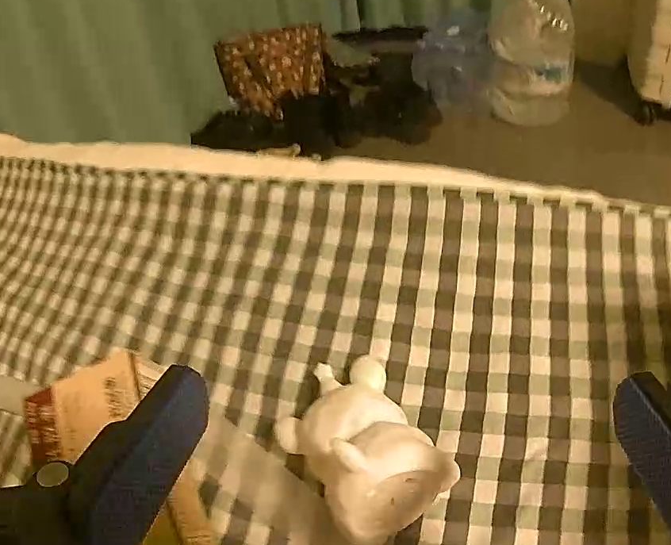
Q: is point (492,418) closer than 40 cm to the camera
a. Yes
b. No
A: a. Yes
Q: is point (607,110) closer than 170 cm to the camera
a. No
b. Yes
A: b. Yes
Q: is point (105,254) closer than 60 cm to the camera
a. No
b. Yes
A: b. Yes
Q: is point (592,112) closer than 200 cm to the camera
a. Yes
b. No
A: a. Yes
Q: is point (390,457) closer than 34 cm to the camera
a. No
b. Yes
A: b. Yes
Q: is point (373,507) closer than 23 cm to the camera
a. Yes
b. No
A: a. Yes
